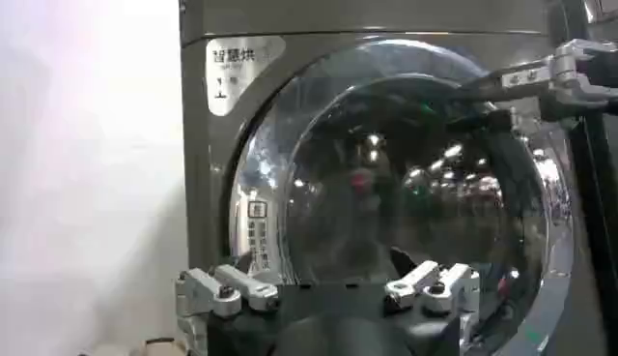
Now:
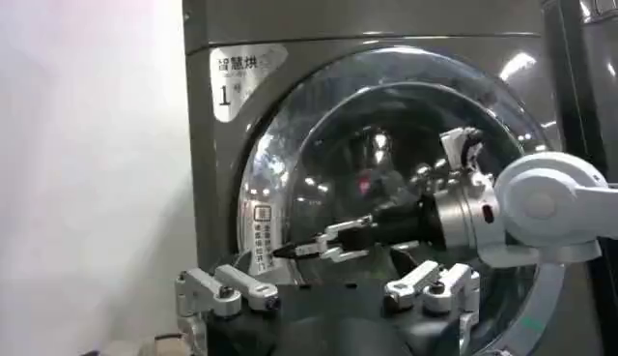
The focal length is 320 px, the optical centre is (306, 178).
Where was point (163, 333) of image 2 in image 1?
[154, 337]
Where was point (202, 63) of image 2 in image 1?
[197, 55]
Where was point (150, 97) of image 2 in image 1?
[145, 95]
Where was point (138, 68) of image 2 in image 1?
[134, 65]
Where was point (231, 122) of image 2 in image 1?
[226, 116]
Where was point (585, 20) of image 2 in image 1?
[588, 20]
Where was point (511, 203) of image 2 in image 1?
moved
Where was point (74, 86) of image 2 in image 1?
[68, 83]
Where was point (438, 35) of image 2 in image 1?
[440, 31]
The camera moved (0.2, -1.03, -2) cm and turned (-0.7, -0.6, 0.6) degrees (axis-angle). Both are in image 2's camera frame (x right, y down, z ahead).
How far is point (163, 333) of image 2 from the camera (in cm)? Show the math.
Match in image 1: (154, 337)
Lens distortion: small
Corrected for the turn = (154, 337) rotated by (0.7, 0.6, -0.6) degrees = (161, 333)
Parallax in x = 161 - 163 = -2 px, too small to triangulate
Depth ~ 127.7 cm
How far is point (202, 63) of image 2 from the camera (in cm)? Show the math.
Match in image 1: (197, 55)
Lens distortion: small
Corrected for the turn = (197, 55) rotated by (0.7, 0.6, -0.6) degrees = (199, 52)
Parallax in y = 52 - 63 = -11 px
Pixels from centre = 52 - 178 = -126 px
Depth = (focal length * move down - pixels from centre * move ahead) / parallax = (320 * (-1.03) - (-126) * (-2)) / (-11) = (-329.6 - 252) / (-11) = -581.6 / (-11) = 52.9 cm
